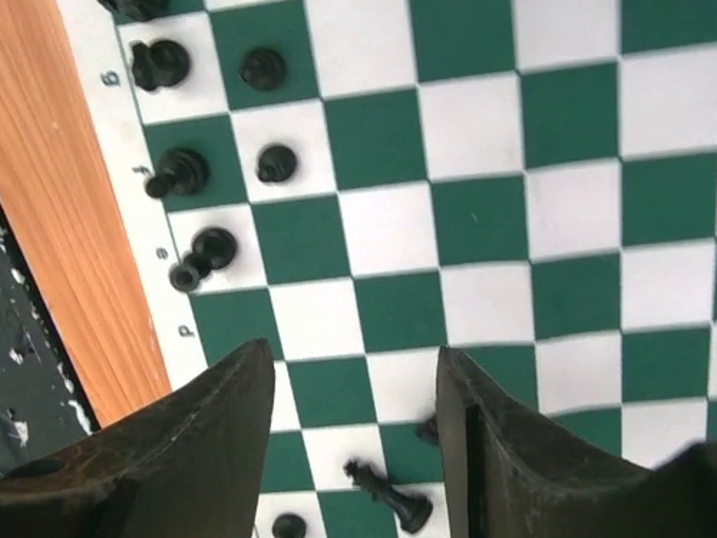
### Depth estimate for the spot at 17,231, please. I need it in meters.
0.27 meters.

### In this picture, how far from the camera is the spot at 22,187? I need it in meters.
0.27 meters.

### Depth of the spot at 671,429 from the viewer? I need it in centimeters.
27 centimeters.

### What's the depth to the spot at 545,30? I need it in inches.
9 inches.

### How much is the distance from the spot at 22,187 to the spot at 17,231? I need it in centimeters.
2 centimeters.

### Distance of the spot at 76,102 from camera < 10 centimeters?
No.

